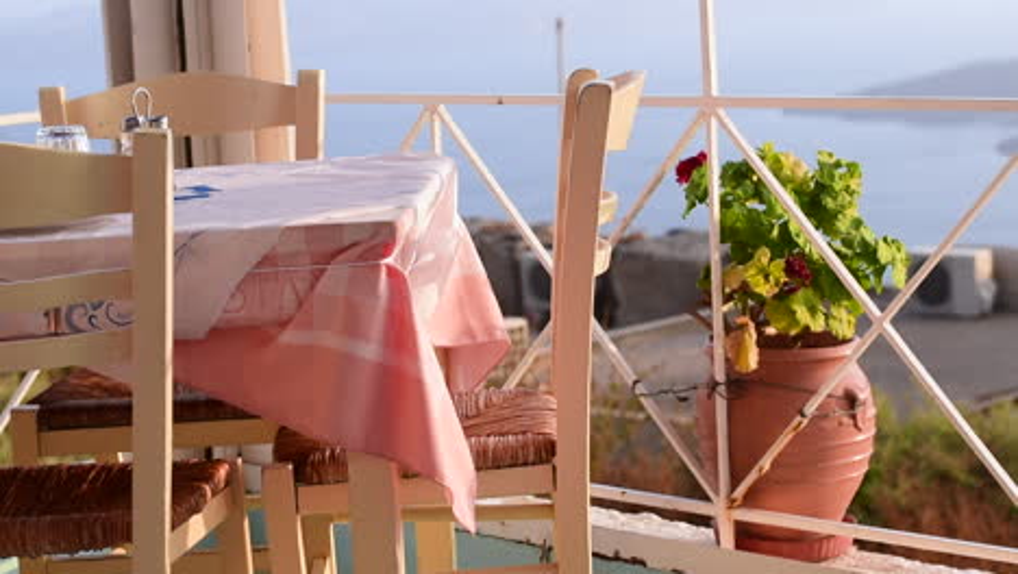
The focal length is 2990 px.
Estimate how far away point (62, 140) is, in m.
4.465
